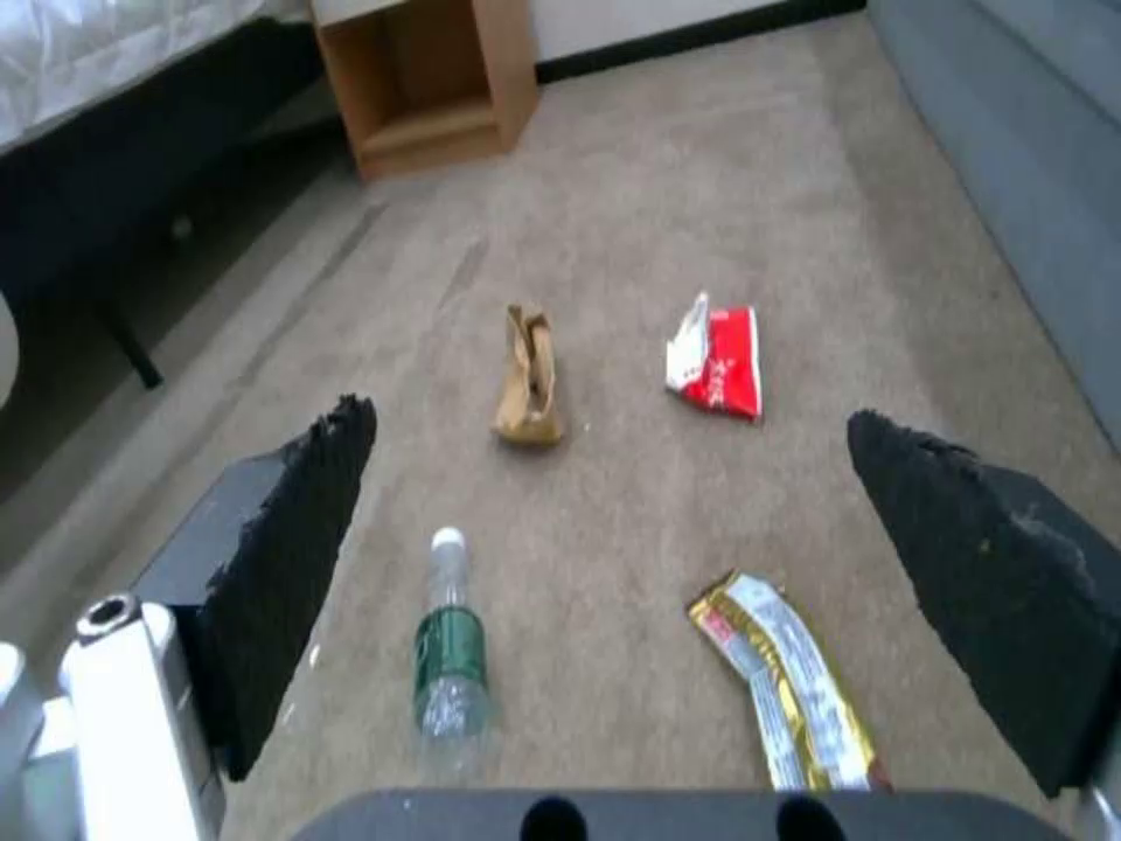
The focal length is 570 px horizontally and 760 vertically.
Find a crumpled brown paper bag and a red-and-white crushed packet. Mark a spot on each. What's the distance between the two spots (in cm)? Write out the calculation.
Crumpled brown paper bag: at (527, 376), depth ~ 64.8 cm
Red-and-white crushed packet: at (716, 361), depth ~ 65.1 cm
Gap in the image plane ~ 21.7 cm
Depth gap = 65.1 - 64.8 = 0.3 cm
Straight-line distance = sqrt(gap in the image plane**2 + depth gap**2) = sqrt(21.7**2 + 0.3**2) = 21.7 cm
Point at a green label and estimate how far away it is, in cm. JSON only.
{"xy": [450, 655], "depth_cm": 43.8}
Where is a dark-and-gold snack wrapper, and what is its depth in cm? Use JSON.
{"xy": [786, 680], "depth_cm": 39.4}
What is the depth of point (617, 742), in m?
0.432
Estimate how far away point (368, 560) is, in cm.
61.3
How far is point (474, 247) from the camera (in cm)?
104.5
